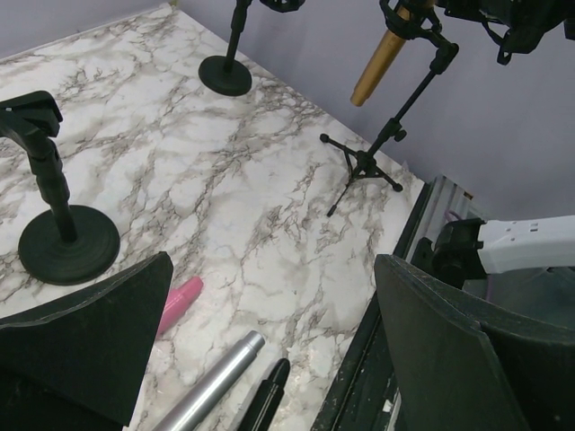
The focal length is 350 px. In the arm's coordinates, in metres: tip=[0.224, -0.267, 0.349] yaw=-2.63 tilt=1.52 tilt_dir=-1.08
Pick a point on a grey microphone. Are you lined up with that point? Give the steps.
Grey microphone: at (189, 413)
Going straight down, the gripper lands at: (191, 394)
Error right in the image ~ 0.000 m
Error up in the image ~ -0.020 m
Image right, in the arm's axes = (cos(yaw), sin(yaw)) = (cos(-2.63), sin(-2.63)) = (-0.872, -0.490)
Image up, in the arm's axes = (-sin(yaw), cos(yaw)) = (0.490, -0.872)
Move = error right * image right + error up * image up = 0.000 * (-0.872, -0.490) + (-0.020) * (0.490, -0.872) = (-0.010, 0.017) m
New position = tip + move = (0.224, -0.267) + (-0.010, 0.017) = (0.214, -0.250) m
Length of the move = sqrt((-0.010)**2 + 0.017**2) = 0.01972 m
Lined up (within 0.02 m)? 0.01972 < 0.02, so yes
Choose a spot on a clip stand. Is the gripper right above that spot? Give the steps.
Clip stand: at (68, 244)
Going straight down, the gripper lands at: (191, 394)
Error right in the image ~ -0.173 m
Error up in the image ~ 0.156 m
Image right, in the arm's axes = (cos(yaw), sin(yaw)) = (cos(-2.63), sin(-2.63)) = (-0.872, -0.490)
Image up, in the arm's axes = (-sin(yaw), cos(yaw)) = (0.490, -0.872)
Move = error right * image right + error up * image up = -0.173 * (-0.872, -0.490) + 0.156 * (0.490, -0.872) = (0.227, -0.051) m
New position = tip + move = (0.224, -0.267) + (0.227, -0.051) = (0.451, -0.318) m
Length of the move = sqrt(0.227**2 + (-0.051)**2) = 0.233 m
Lined up (within 0.02 m)? 0.233 >= 0.02, so no
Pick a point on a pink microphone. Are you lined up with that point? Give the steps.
Pink microphone: at (181, 298)
Going straight down, the gripper lands at: (191, 394)
Error right in the image ~ -0.029 m
Error up in the image ~ 0.105 m
Image right, in the arm's axes = (cos(yaw), sin(yaw)) = (cos(-2.63), sin(-2.63)) = (-0.872, -0.490)
Image up, in the arm's axes = (-sin(yaw), cos(yaw)) = (0.490, -0.872)
Move = error right * image right + error up * image up = -0.029 * (-0.872, -0.490) + 0.105 * (0.490, -0.872) = (0.077, -0.077) m
New position = tip + move = (0.224, -0.267) + (0.077, -0.077) = (0.301, -0.344) m
Length of the move = sqrt(0.077**2 + (-0.077)**2) = 0.109 m
Lined up (within 0.02 m)? 0.109 >= 0.02, so no
